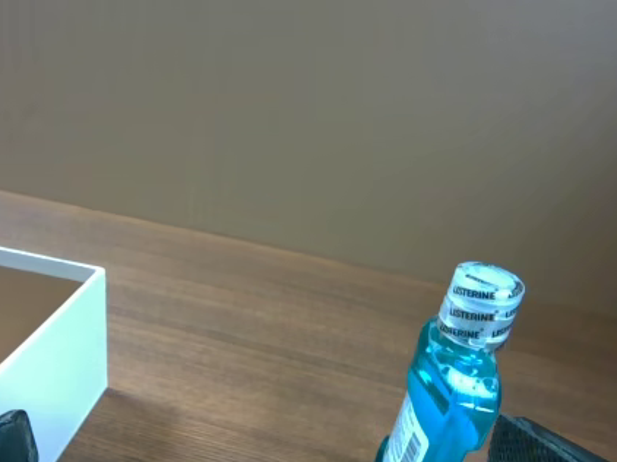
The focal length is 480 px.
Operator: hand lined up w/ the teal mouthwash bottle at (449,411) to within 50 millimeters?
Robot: No
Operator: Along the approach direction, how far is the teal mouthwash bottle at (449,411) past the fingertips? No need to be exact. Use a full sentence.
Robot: Looking down the gripper's axis, the fingertips are behind the teal mouthwash bottle at (449,411) by 0.10 meters.
